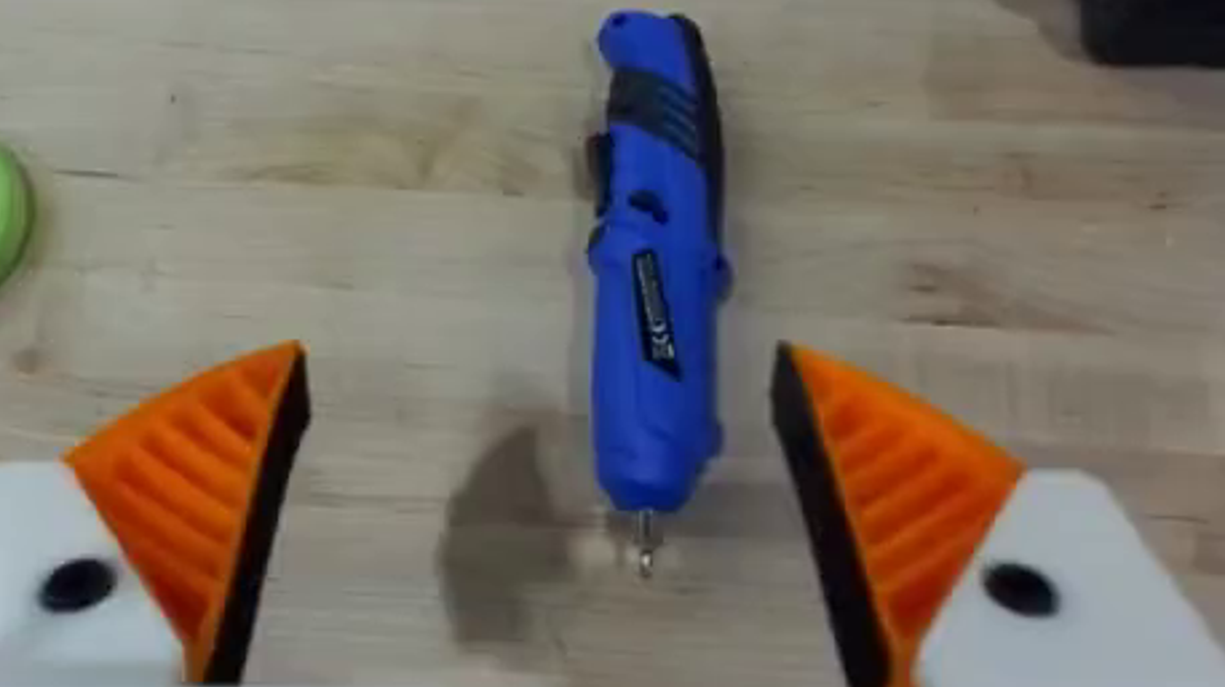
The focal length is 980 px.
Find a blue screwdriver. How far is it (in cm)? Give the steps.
Position in the image: (659, 156)
Edge pixels: (655, 14), (663, 513)
Apparent size = sqrt((663 - 655)^2 + (513 - 14)^2) = 499 px
Actual size: about 20.2 cm
Depth = focal length * actual size / apparent size = 980 * 20.2 / 499 = 39.7 cm
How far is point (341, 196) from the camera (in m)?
0.430
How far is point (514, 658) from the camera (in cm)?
38.2
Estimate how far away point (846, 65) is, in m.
0.435
